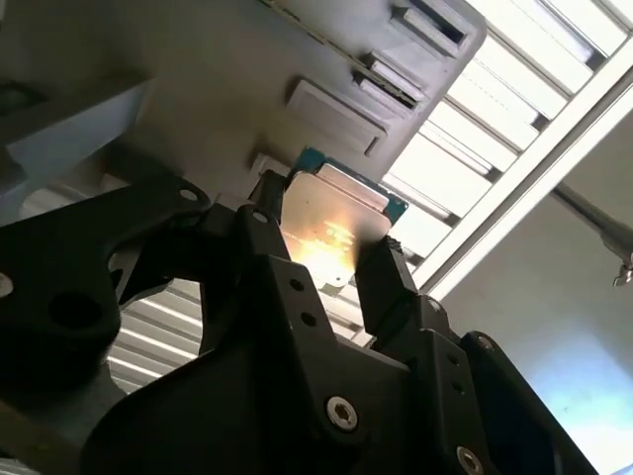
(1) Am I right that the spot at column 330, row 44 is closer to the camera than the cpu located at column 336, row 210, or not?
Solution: No.
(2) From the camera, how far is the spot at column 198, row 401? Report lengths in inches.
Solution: Roughly 2.4in.
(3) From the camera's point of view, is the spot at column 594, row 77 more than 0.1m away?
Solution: Yes.
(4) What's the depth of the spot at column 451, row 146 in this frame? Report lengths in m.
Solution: Roughly 0.246m.
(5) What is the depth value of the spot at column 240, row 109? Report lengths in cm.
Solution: Roughly 22.4cm.
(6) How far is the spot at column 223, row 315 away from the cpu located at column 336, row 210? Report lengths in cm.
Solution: Roughly 5.9cm.
